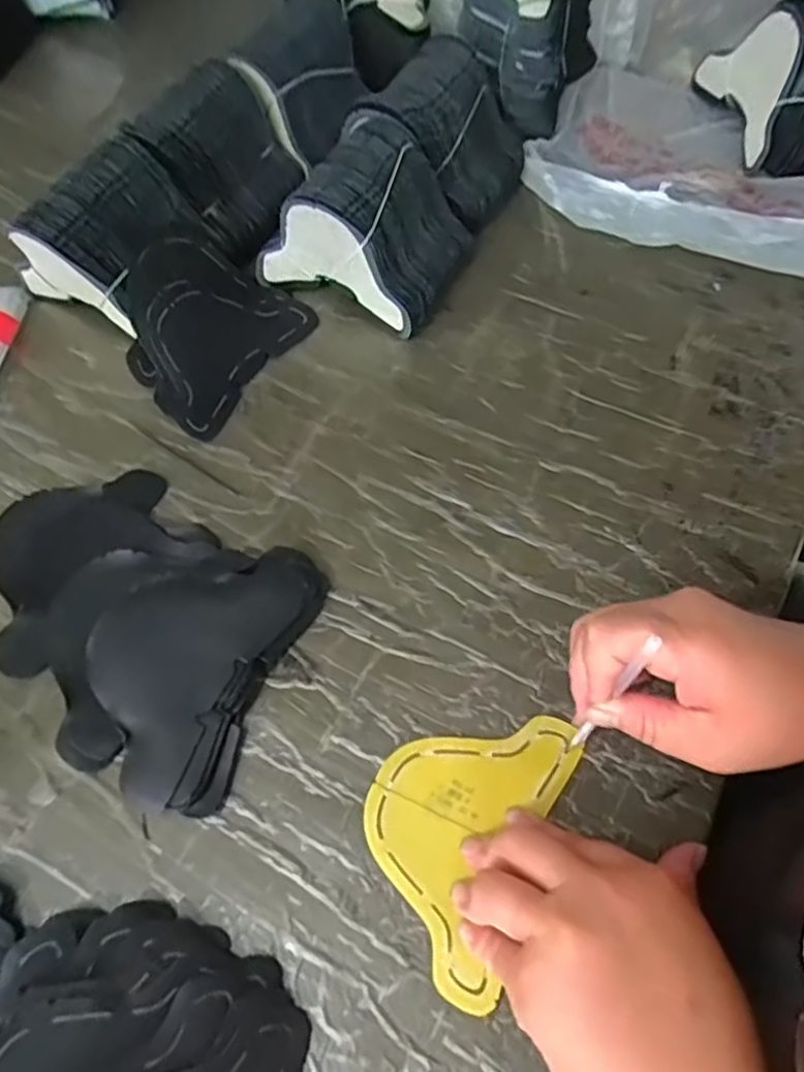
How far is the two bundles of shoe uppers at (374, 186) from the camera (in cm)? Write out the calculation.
Edges: (447, 35), (280, 285)
True size ≈ 23.3 cm
Size in pixels = √((447 - 280)² + (285 - 35)²) = 301 px
Focal length ≈ 690 px
Distance = focal length × true size / size in pixels = 690 × 23.3 / 301 = 53.4 cm
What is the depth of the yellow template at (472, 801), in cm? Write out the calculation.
Edges: (546, 715), (449, 1004)
True size ≈ 15.1 cm
Size in pixels = √((546 - 449)² + (1004 - 715)²) = 305 px
Distance = focal length × true size / size in pixels = 690 × 15.1 / 305 = 34.2 cm
